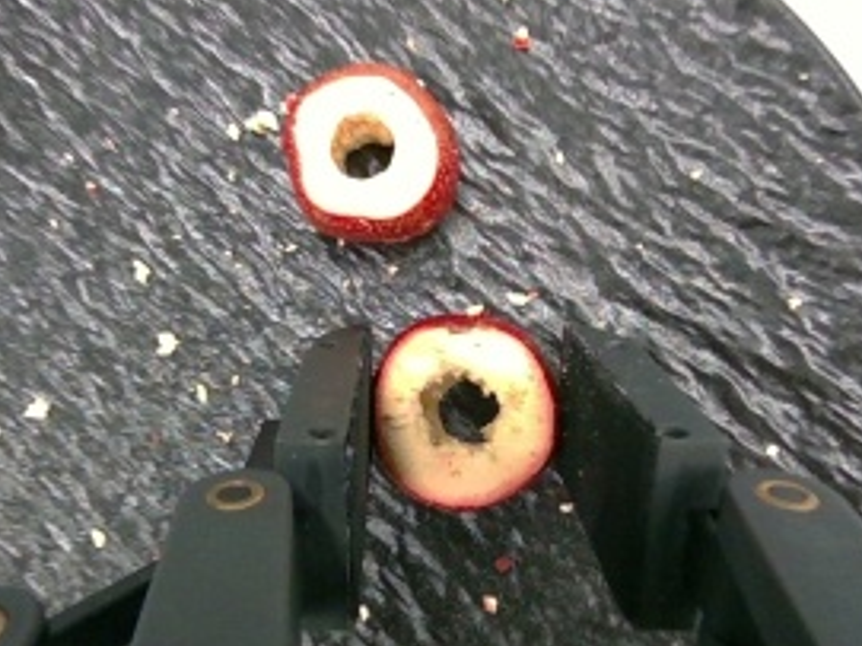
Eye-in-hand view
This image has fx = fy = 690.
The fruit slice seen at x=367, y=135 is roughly 3 cm across.
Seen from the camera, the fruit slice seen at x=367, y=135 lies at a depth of 12 cm.
